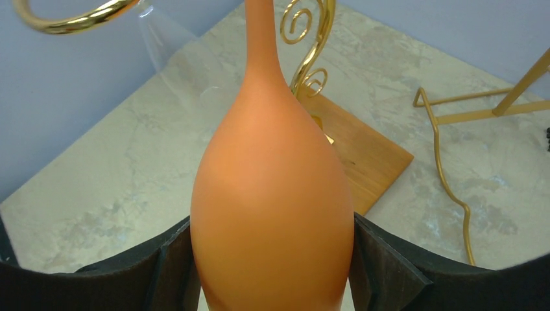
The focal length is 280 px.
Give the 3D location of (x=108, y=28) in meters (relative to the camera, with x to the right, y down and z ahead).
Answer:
(-0.291, -0.221, 0.473)

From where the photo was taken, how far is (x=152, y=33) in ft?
1.722

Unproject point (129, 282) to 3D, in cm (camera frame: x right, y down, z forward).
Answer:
(-3.6, 2.9, 6.6)

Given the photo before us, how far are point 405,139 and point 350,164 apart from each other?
0.092m

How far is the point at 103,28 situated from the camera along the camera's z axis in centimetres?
46.9

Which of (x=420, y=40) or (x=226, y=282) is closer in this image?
(x=226, y=282)

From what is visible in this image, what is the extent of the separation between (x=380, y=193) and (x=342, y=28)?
319mm

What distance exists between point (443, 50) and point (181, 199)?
469 mm

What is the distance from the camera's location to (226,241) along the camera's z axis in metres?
0.090

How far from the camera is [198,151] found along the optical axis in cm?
45.6

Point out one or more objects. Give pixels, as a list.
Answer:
- orange wine glass (269, 194)

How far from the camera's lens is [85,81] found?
0.496m

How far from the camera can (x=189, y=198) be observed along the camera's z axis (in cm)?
42.4

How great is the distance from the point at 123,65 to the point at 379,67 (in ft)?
1.508

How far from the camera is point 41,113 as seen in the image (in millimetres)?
479

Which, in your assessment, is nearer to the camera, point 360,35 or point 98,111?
point 360,35

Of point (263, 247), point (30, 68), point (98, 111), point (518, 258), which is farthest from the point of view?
point (98, 111)

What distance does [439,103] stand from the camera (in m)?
0.405
